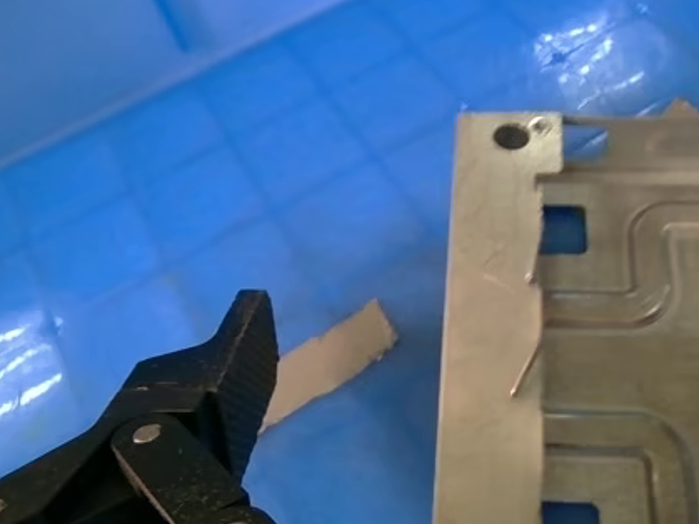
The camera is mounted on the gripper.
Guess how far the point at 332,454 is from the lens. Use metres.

~0.201 m

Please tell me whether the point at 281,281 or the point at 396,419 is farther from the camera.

the point at 281,281

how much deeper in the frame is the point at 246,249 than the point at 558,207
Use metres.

~0.032 m

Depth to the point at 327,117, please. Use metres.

~0.271 m

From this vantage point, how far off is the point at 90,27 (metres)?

~0.269 m

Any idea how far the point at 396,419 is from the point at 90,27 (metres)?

~0.177 m

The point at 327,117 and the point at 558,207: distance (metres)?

~0.098 m

